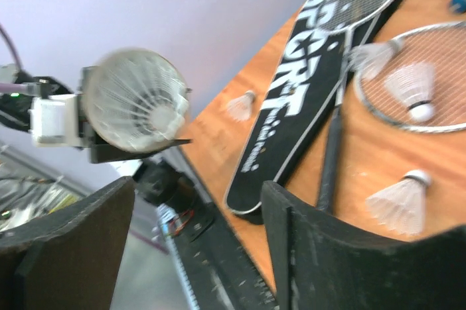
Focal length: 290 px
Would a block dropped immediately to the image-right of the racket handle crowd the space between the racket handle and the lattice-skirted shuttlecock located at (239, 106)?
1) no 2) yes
1
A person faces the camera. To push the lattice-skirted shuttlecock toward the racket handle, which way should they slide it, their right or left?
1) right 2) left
2
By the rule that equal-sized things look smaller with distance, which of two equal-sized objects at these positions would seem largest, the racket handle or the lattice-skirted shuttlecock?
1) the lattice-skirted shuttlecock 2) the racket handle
2
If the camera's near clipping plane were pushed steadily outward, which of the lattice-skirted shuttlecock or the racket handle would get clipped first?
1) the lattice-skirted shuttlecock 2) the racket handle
2
